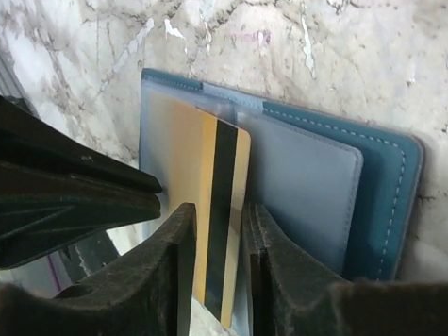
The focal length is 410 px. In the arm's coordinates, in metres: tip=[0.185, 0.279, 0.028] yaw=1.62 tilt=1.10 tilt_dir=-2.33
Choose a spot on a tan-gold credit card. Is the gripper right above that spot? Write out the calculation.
Tan-gold credit card: at (199, 145)
Spot straight below the gripper: (234, 207)
Error right in the image: about -0.023 m
Error up in the image: about 0.020 m
Image right, in the arm's axes = (cos(yaw), sin(yaw)) = (cos(1.62), sin(1.62)) = (-0.049, 0.999)
Image up, in the arm's axes = (-sin(yaw), cos(yaw)) = (-0.999, -0.049)
Move = error right * image right + error up * image up = -0.023 * (-0.049, 0.999) + 0.020 * (-0.999, -0.049) = (-0.019, -0.024) m
New position = tip + move = (0.185, 0.279) + (-0.019, -0.024) = (0.166, 0.255) m
Distance to move = sqrt((-0.019)^2 + (-0.024)^2) = 0.031 m
Lined up (within 0.02 m)? 0.031 >= 0.02, so no
